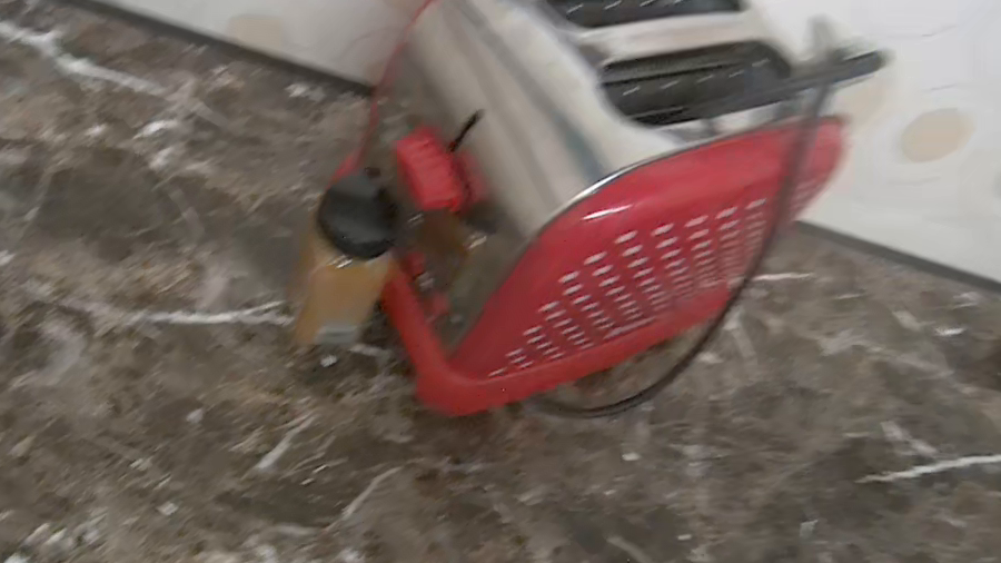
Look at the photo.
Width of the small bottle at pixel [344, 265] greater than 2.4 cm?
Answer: yes
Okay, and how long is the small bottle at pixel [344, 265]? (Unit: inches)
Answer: 4.1 in
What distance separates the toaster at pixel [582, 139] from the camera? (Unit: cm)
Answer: 34.5 cm
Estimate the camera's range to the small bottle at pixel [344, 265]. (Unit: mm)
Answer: 388 mm
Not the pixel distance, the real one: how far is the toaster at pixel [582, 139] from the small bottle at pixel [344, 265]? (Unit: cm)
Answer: 13.4 cm
